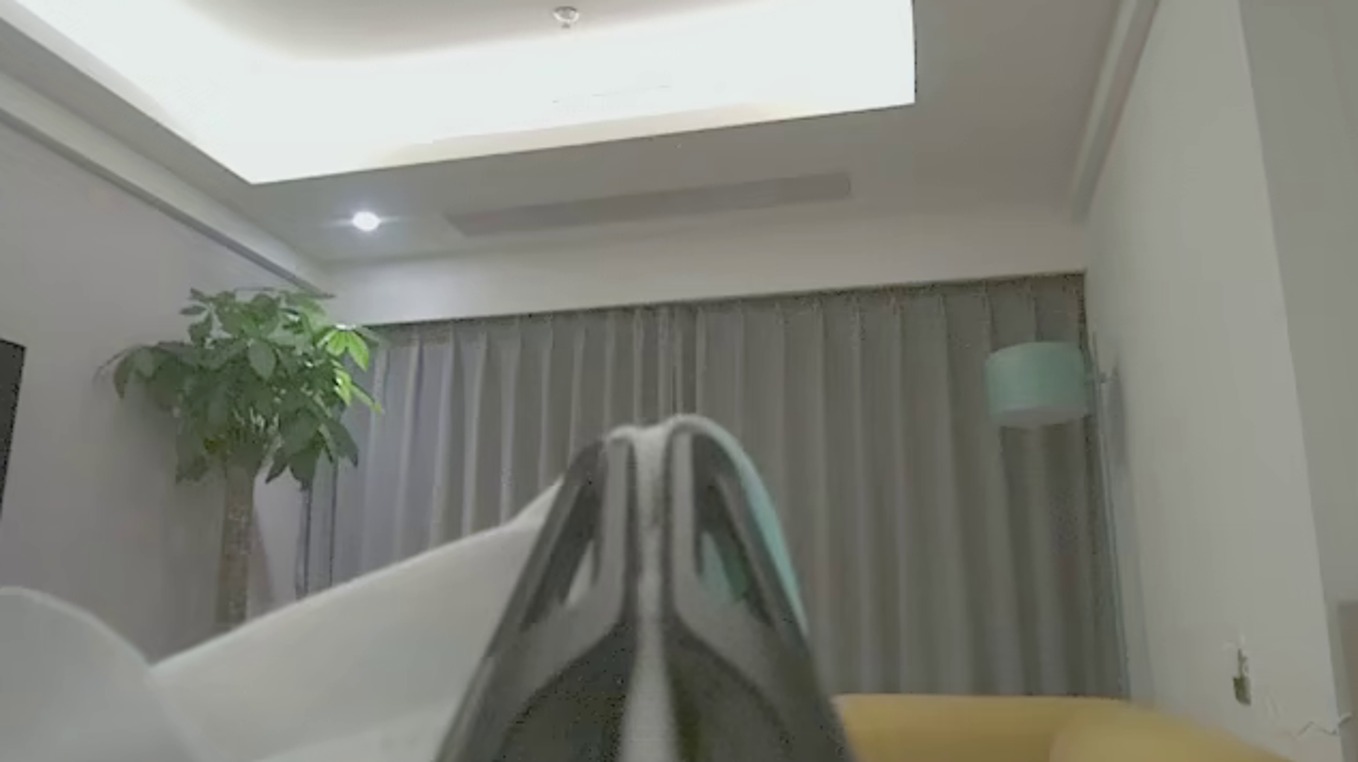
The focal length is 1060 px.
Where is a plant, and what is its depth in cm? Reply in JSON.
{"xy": [253, 386], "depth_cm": 332.9}
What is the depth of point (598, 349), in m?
3.988
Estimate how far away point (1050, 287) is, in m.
3.560
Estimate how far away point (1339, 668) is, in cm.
149.8
